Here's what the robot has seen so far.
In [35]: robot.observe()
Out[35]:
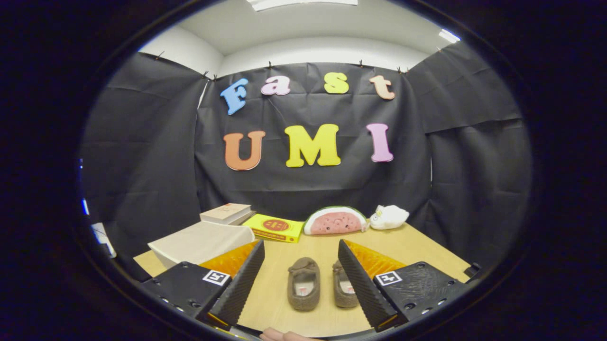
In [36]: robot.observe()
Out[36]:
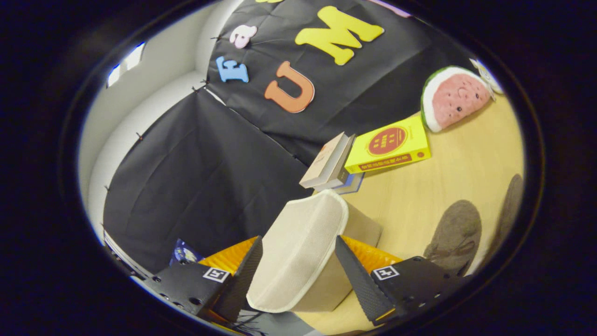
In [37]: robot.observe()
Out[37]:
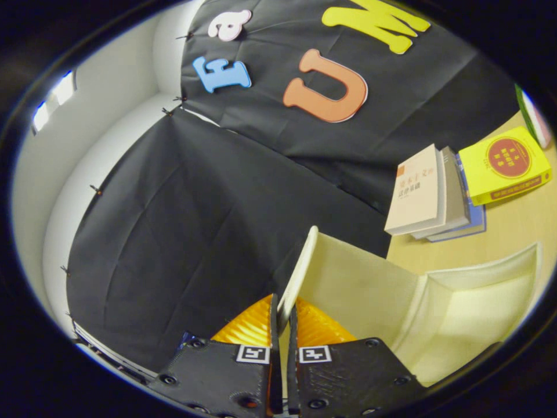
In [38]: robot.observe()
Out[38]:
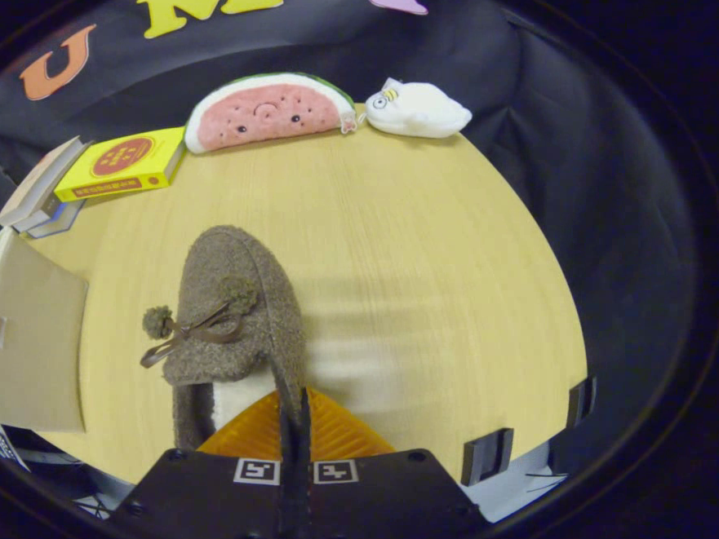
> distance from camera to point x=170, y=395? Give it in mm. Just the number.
178
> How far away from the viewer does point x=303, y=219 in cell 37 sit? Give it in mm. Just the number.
893
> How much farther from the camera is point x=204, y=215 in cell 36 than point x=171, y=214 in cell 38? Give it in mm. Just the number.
589
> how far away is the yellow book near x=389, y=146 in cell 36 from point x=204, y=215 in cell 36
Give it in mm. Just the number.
1206
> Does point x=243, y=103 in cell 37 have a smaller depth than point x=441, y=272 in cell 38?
No
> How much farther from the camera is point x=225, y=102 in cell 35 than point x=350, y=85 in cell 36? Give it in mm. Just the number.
477
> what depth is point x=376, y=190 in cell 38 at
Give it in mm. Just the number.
368
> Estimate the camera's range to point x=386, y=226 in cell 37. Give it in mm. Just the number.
451
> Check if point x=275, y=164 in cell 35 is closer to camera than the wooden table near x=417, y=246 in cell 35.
No
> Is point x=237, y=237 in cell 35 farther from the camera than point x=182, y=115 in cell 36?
No
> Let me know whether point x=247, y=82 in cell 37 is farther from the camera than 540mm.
Yes
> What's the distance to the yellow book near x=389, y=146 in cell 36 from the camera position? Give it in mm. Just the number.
380
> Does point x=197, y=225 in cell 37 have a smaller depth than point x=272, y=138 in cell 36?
Yes
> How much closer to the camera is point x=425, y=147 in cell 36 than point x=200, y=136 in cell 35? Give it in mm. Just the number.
734
